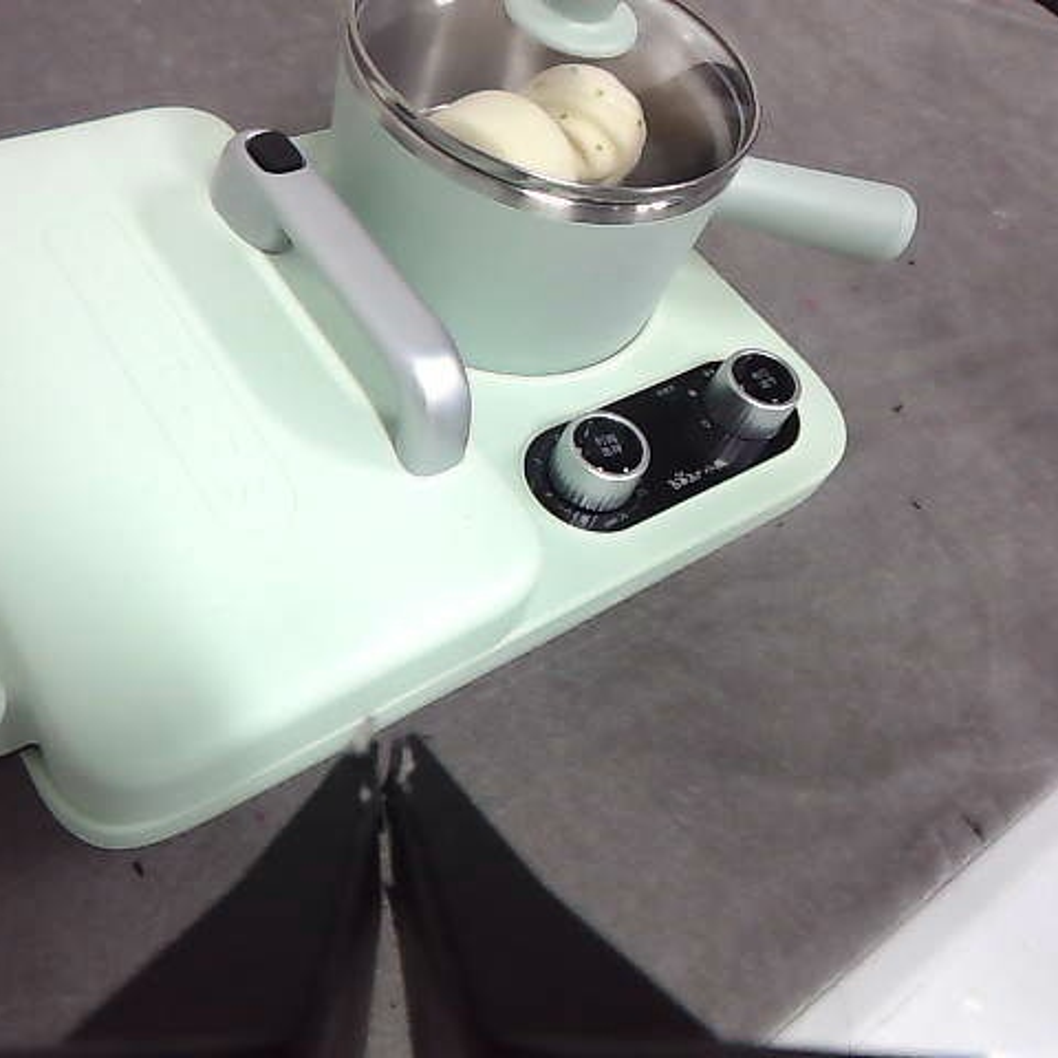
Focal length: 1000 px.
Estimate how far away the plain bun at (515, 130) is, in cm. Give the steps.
Real size ~ 5.3 cm
Edges: (452, 102), (581, 159)
Size in pixels = sqrt((581 - 452)**2 + (159 - 102)**2) = 141 px
Distance = focal length * real size / size in pixels = 1000 * 5.3 / 141 = 37.6 cm
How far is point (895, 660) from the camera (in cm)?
43.1
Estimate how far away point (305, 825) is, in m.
0.098
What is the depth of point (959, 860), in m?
0.386
